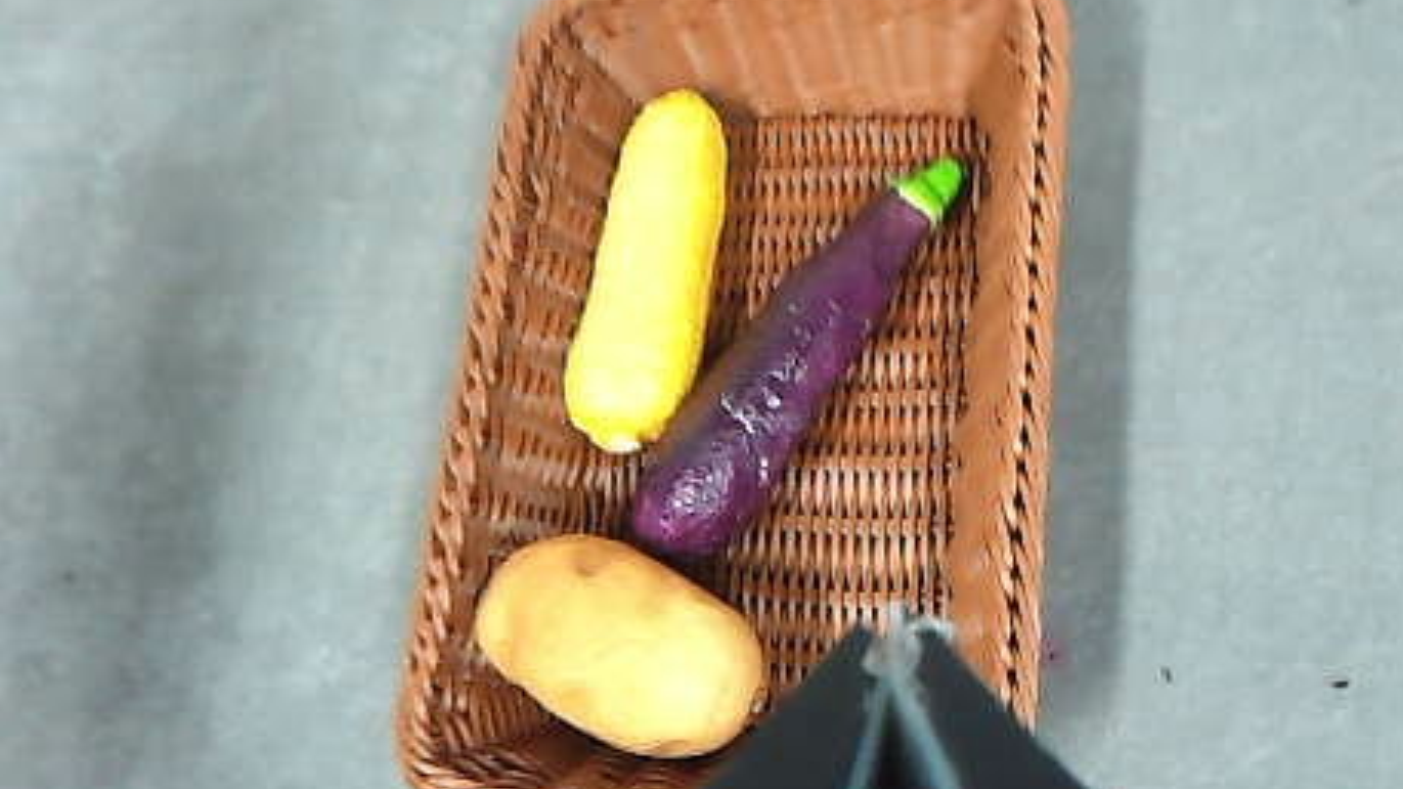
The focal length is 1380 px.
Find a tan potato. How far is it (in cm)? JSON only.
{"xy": [621, 640], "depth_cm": 40.5}
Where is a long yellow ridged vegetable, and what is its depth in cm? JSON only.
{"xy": [652, 265], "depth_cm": 45.8}
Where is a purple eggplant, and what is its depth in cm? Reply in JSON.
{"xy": [784, 373], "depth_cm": 43.9}
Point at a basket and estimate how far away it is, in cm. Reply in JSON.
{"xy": [1011, 271], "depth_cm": 43.2}
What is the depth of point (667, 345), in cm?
45.2
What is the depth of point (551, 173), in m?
0.480
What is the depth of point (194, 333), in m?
0.550
